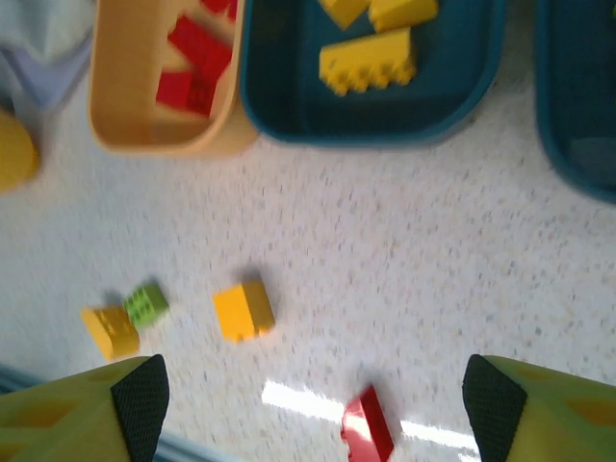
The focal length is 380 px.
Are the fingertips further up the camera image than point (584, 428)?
Yes.
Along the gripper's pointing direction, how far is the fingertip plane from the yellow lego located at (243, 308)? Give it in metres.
Looks like 0.169 metres.
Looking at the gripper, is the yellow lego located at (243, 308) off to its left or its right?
Easy: left.
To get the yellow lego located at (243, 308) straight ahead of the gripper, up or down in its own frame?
Move the gripper down.
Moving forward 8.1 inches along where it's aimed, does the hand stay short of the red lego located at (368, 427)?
No.
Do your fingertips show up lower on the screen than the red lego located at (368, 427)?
No.
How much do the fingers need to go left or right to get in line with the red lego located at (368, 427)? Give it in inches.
Close to 1.5 inches right.
